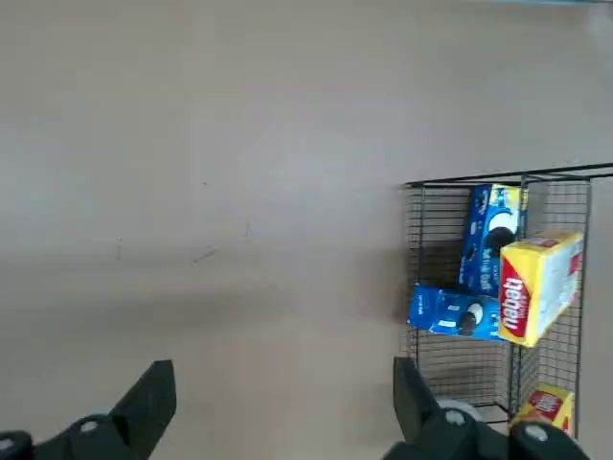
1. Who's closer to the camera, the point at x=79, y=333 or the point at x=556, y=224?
The point at x=79, y=333.
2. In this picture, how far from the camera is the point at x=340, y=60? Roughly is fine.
Approximately 59 cm.
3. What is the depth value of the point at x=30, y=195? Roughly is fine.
Approximately 55 cm.
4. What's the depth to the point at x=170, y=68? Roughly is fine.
Approximately 56 cm.
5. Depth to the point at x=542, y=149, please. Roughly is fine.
Approximately 64 cm.
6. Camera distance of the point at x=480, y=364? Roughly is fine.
Approximately 65 cm.
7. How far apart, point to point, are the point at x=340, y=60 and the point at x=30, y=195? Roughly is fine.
Approximately 51 cm.
